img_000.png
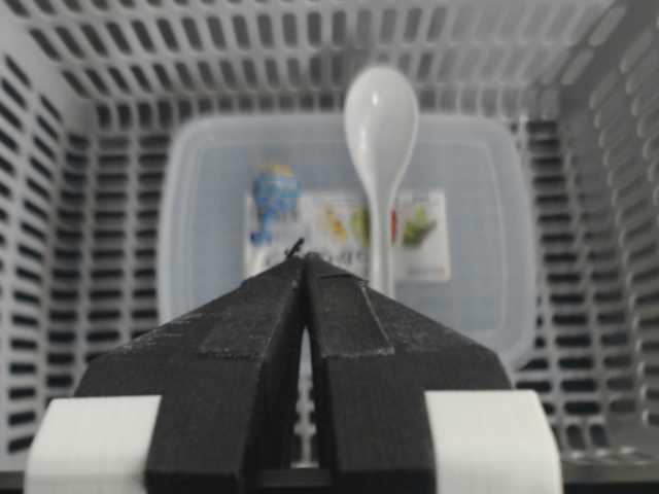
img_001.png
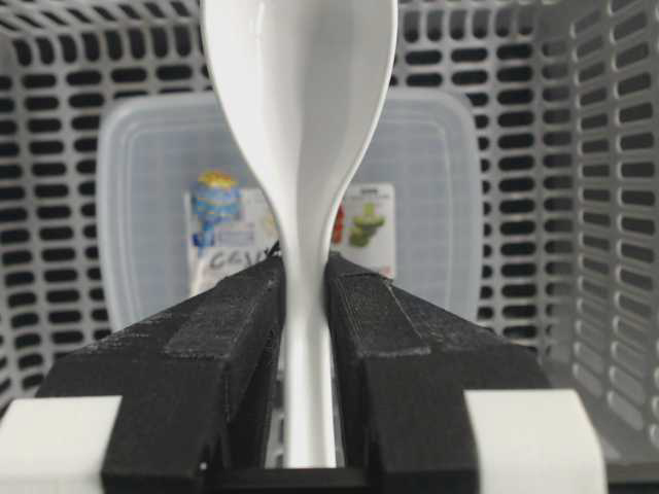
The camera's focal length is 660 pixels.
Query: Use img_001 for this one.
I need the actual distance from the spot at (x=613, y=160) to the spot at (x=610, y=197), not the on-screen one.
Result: As the crow flies, the spot at (x=613, y=160) to the spot at (x=610, y=197) is 2.5 cm.
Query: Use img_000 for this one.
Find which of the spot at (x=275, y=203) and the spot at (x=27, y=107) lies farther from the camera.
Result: Of the spot at (x=275, y=203) and the spot at (x=27, y=107), the more distant from the viewpoint is the spot at (x=27, y=107).
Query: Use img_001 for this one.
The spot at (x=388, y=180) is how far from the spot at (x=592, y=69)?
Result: Measured point to point, the spot at (x=592, y=69) and the spot at (x=388, y=180) are 15.0 cm apart.
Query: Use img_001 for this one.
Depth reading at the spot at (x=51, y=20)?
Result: The estimated depth of the spot at (x=51, y=20) from the camera is 40.4 cm.
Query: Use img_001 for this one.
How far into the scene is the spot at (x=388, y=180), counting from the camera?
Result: The estimated depth of the spot at (x=388, y=180) from the camera is 36.0 cm.
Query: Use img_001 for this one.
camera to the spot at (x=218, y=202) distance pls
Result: The depth at the spot at (x=218, y=202) is 33.6 cm.
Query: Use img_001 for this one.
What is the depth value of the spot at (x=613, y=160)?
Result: The range from the camera to the spot at (x=613, y=160) is 37.7 cm.
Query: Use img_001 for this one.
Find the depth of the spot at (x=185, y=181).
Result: The spot at (x=185, y=181) has a depth from the camera of 36.0 cm.
